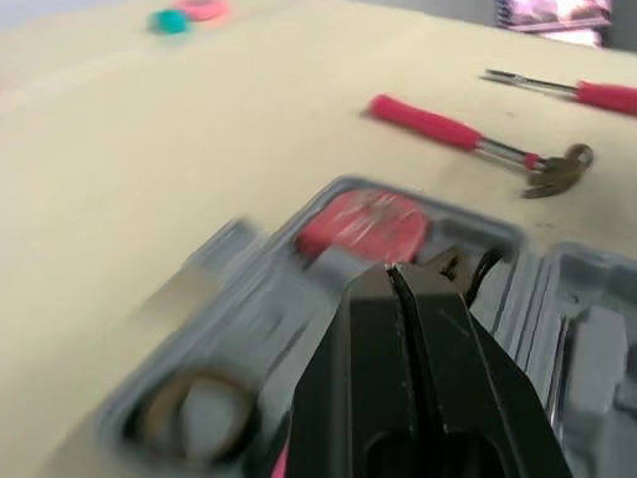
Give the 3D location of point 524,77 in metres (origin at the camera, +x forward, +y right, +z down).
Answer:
(0.465, 0.202, -0.158)

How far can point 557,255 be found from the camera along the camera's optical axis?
0.781 feet

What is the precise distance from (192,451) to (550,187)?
27.2 centimetres

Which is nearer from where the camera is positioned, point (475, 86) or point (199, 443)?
point (199, 443)

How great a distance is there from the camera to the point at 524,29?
0.84 meters

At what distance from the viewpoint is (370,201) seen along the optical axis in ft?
0.91

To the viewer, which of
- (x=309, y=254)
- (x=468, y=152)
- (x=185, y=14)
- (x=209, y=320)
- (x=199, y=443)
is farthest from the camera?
(x=185, y=14)

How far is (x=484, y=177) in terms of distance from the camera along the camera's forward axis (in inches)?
12.89

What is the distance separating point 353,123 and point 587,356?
254 millimetres

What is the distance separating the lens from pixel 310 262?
0.24m

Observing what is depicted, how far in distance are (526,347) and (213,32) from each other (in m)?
0.53

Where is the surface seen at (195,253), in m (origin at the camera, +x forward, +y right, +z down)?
(0.250, -0.061, 0.007)

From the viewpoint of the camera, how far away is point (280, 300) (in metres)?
0.22

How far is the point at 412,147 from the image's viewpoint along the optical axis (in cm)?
35.8

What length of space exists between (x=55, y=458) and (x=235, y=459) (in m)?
0.06

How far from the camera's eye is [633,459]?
0.16 m

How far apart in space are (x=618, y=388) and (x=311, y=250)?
14.7cm

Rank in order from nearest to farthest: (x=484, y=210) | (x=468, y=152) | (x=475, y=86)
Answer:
(x=484, y=210), (x=468, y=152), (x=475, y=86)

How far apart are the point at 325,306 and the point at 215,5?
54.7 centimetres

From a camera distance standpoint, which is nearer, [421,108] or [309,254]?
[309,254]

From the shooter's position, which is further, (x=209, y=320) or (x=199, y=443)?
(x=209, y=320)

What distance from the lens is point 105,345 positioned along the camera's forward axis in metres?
0.21

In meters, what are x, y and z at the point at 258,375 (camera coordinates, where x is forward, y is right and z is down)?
(0.183, -0.022, 0.050)
